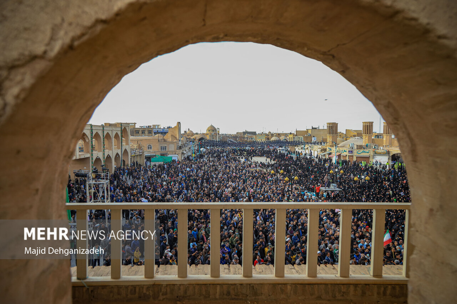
- From where the camera is, is the railing handrail at pixel x=244, y=204 the more distant one compared to point x=441, y=166?
(A) Yes
(B) No
- (A)
- Between the railing handrail at pixel x=244, y=204 and point x=441, y=166, how far is it?
(A) 1.041 m
(B) 11.048 m
(C) 2.288 m
(D) 5.027 m
- (A)
- Checking: how far is the balcony railing at pixel x=247, y=245 from my camera right now?
(A) 1.910 m
(B) 1.207 m
- (A)
- What's the camera's distance to point x=447, y=65?
(A) 1.003 m
(B) 0.463 m
- (A)
- How far is point x=447, y=65 located from the balcony railing at pixel x=247, y=245?
(A) 0.732 m
(B) 1.389 m
- (B)
- Give the 3D distance separating point x=432, y=33 and point x=47, y=241.
(A) 2.926 m
(B) 1.426 m
- (B)
- distance camera point x=432, y=33
(A) 0.951 m
(B) 0.466 m
- (A)
- Let me know the depth of point x=47, y=241.
(A) 2.219 m
(B) 1.057 m
- (B)
